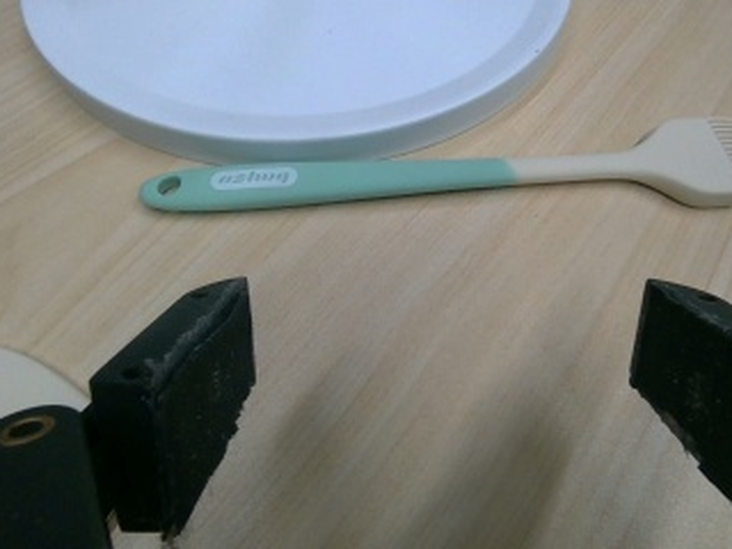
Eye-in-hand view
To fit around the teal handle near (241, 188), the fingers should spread 0.01 metres.
